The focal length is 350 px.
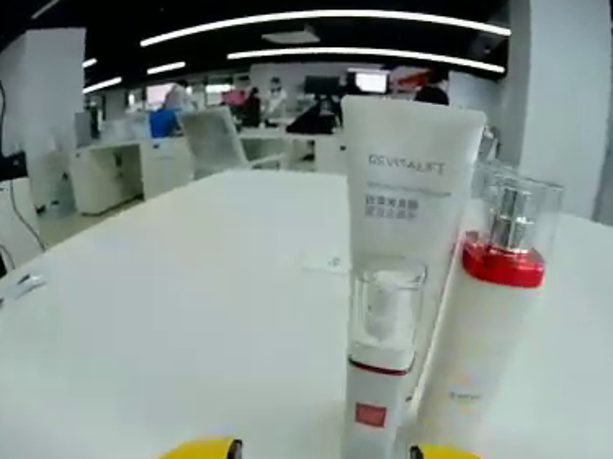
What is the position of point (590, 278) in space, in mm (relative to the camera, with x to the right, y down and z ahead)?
(446, 56, 407)

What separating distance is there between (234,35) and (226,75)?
0.730 metres

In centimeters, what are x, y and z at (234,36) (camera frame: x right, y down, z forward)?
(-119.3, -323.7, 501.9)

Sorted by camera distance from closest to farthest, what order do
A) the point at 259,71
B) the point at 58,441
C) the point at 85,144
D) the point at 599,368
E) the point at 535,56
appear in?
1. the point at 58,441
2. the point at 599,368
3. the point at 535,56
4. the point at 85,144
5. the point at 259,71

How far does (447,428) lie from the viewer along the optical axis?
159 mm

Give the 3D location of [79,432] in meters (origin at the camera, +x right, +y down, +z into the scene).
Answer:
(-0.160, 0.129, 0.169)

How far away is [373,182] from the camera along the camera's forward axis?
5.61 inches

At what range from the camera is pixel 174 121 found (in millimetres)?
2692

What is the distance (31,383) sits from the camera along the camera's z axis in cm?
20.3

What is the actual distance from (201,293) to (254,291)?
5.6 cm

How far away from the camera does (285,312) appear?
31.9 centimetres

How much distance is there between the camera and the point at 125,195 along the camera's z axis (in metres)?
3.415

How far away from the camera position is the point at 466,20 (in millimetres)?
3751

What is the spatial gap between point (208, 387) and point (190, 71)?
6148 millimetres

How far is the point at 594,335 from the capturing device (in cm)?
27.1

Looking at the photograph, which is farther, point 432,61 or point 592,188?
point 432,61

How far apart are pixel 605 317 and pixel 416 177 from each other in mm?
386

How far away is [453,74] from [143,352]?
5.752 metres

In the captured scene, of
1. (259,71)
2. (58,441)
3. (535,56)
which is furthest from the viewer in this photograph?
(259,71)

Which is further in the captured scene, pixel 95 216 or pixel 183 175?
pixel 95 216

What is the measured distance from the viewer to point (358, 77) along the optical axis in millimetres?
4808
